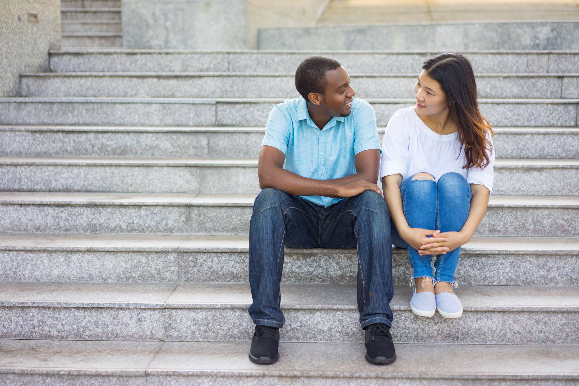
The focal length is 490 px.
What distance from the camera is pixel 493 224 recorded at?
98.9 inches

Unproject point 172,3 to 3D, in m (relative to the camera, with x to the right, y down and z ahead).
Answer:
(-1.30, -2.10, 5.39)

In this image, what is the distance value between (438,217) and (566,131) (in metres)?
1.51

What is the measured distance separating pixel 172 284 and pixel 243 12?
3.90 metres

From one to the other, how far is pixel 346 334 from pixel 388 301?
0.27m

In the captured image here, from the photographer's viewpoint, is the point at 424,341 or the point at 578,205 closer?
the point at 424,341

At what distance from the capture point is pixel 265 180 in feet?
6.65

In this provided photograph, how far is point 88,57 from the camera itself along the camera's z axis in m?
3.96

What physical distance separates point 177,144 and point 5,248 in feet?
3.86

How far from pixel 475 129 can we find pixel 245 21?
387 centimetres

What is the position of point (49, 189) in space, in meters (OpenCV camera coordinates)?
(-1.38, -0.02, 2.81)

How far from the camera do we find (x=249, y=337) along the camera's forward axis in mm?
2045

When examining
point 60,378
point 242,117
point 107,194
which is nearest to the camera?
point 60,378

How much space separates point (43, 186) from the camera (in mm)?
2807

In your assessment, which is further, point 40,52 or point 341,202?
point 40,52

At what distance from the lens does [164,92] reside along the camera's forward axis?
3.65m

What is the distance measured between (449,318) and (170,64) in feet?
10.0

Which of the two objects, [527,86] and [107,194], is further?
[527,86]

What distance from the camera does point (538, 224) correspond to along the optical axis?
2.51m

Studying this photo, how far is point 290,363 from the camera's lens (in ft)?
6.05

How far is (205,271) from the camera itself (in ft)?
7.52

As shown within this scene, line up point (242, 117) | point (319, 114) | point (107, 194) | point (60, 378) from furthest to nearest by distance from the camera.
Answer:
point (242, 117) → point (107, 194) → point (319, 114) → point (60, 378)

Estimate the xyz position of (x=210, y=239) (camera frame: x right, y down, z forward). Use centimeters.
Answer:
(-39, 23, 242)
